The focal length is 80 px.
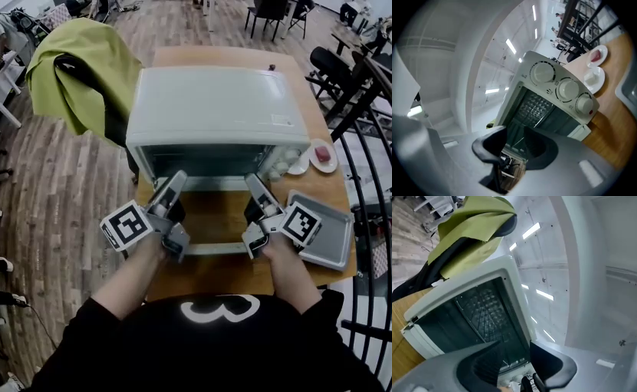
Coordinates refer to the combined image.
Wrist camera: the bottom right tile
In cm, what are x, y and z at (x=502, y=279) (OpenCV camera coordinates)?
(-2.1, -2.5, 13.0)

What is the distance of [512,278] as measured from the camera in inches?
4.93

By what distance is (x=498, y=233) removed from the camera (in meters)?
0.261

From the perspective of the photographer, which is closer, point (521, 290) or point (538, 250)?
point (521, 290)

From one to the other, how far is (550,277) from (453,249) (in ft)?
12.058

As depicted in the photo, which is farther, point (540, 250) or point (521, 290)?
point (540, 250)

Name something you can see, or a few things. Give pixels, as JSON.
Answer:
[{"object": "wire rack", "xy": [482, 314]}]

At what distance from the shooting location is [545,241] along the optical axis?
8.891ft

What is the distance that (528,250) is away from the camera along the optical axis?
3830mm

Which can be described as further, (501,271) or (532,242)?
(532,242)

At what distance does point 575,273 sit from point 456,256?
4.760 ft

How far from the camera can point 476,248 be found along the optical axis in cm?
31.3

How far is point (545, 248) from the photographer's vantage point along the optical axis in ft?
9.468

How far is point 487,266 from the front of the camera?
11.1 centimetres

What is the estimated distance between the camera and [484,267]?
0.361 ft

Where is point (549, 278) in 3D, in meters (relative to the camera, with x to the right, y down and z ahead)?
(1.599, -0.750, 3.397)

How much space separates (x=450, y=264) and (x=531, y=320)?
1.273 feet

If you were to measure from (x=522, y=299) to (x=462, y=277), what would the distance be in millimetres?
102
